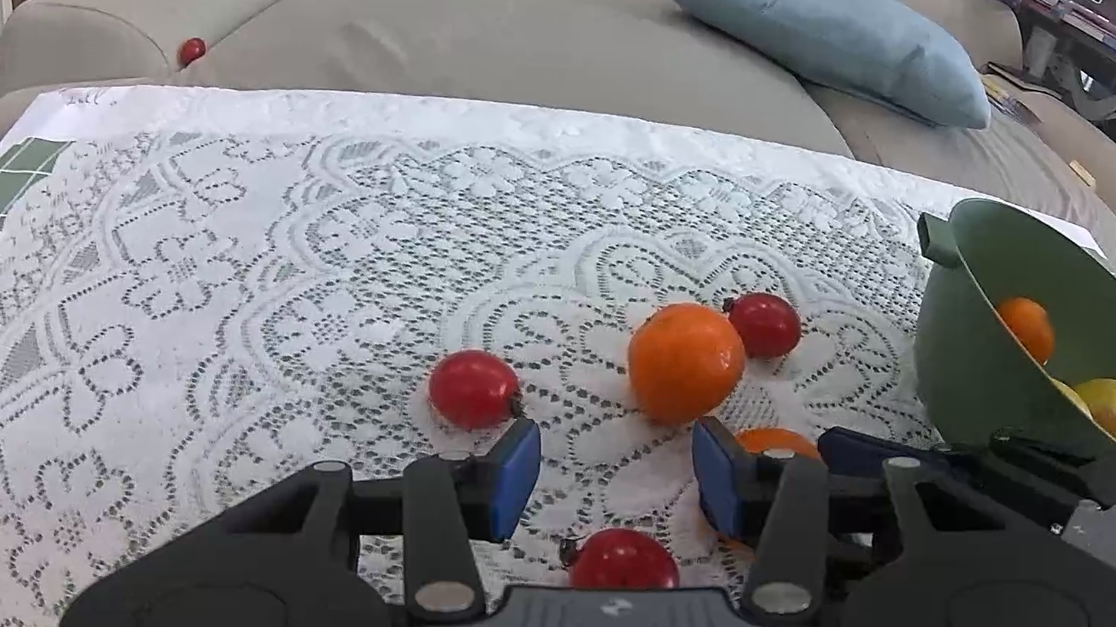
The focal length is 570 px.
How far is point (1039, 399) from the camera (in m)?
0.170
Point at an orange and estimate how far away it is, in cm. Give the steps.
Pixel: (687, 355)
Edge pixels: (633, 391), (735, 330)
Apparent span = √((735 − 633)² + (391 − 330)²) = 119 px
True span ≈ 4.4 cm
Depth = focal length × true span / apparent span = 570 × 4.4 / 119 = 21.1 cm
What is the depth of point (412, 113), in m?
0.378
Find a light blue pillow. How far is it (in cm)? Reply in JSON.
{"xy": [844, 36], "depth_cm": 62.1}
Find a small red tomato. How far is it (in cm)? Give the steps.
Pixel: (473, 386)
Edge pixels: (428, 397), (517, 380)
Apparent span = √((517 − 428)² + (397 − 380)²) = 91 px
True span ≈ 3.2 cm
Depth = focal length × true span / apparent span = 570 × 3.2 / 91 = 20.0 cm
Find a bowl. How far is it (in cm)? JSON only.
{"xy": [981, 386], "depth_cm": 19.8}
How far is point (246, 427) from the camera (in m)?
0.174
